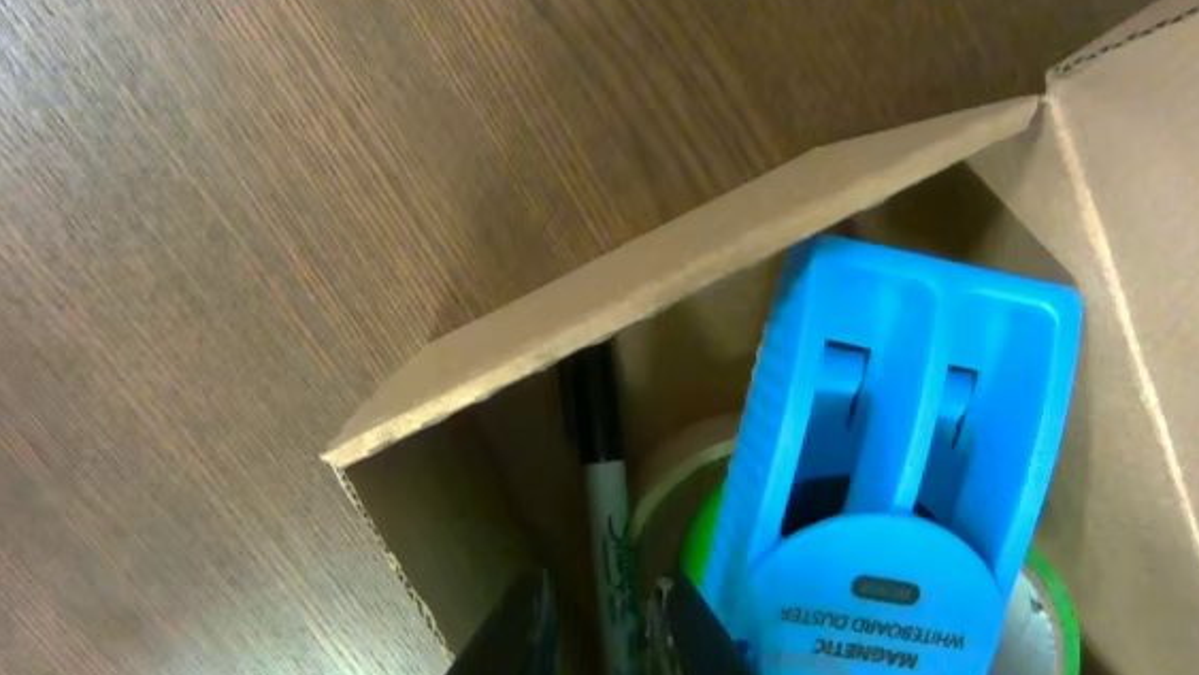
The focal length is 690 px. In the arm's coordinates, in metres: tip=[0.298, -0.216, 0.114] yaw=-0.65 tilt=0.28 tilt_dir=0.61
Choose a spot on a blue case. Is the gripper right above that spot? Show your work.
Blue case: pixel (901, 426)
Spot straight below the gripper: (577, 402)
Gap right in the picture: about 0.054 m
Gap up in the picture: about 0.016 m, after correcting for the viewing angle (in raw pixels, the point is below the landing spot)
Picture right, in the arm's axes = (cos(yaw), sin(yaw)) = (cos(-0.65), sin(-0.65)) = (0.796, -0.605)
Picture up, in the arm's axes = (-sin(yaw), cos(yaw)) = (0.605, 0.796)
Move = gap right * picture right + gap up * picture up = 0.054 * (0.796, -0.605) + 0.016 * (0.605, 0.796) = (0.053, -0.020) m
Goal = tip + move = (0.298, -0.216) + (0.053, -0.020) = (0.351, -0.236) m
Length of the move = sqrt(0.053^2 + (-0.020)^2) = 0.057 m
Lined up (within 0.02 m)? 0.057 >= 0.02, so no
